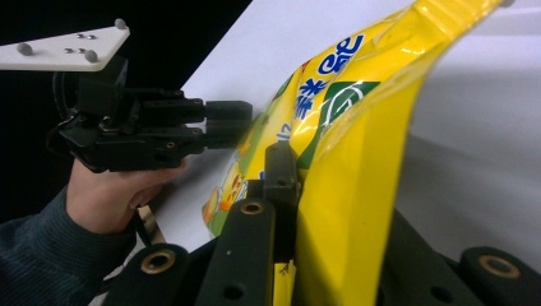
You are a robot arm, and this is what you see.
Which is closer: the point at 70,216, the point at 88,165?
point at 88,165

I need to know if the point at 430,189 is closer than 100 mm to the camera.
no

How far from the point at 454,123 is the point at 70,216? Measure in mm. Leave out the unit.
293

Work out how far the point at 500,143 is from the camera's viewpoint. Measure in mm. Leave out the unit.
134

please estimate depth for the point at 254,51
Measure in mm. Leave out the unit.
346

